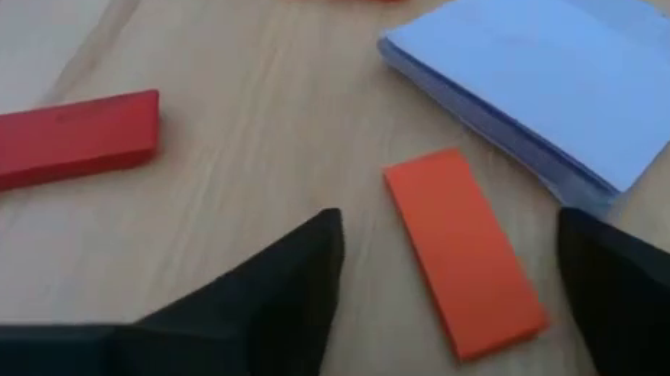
Q1. I'm wondering whether the orange block at pixel (491, 310) is less wide than 3cm. True or false?
A1. True

Q2. How far does the orange block at pixel (491, 310) lie from the point of view of this shot, in centimeters?
A2. 8.4cm

Q3. What distance is the small red rectangular block at pixel (86, 138) from the camera at, in centimeters?
A3. 9.8cm

Q4. Along whichever side is longest, how long is the orange block at pixel (491, 310), in centimeters?
A4. 3.8cm

